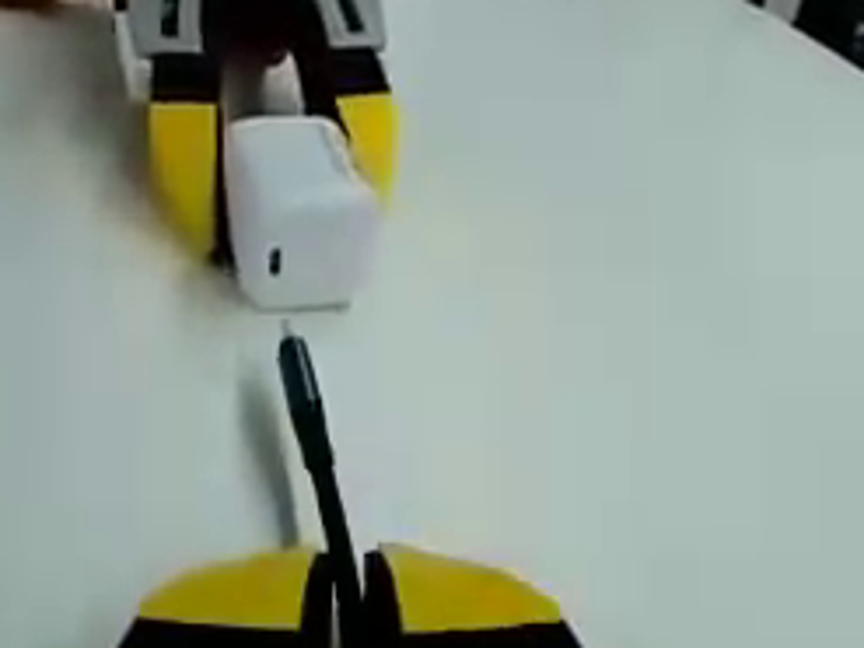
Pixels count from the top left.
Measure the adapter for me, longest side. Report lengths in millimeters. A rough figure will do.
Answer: 56 mm
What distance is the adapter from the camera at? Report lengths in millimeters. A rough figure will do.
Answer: 186 mm
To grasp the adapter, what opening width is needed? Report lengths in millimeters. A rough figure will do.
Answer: 38 mm
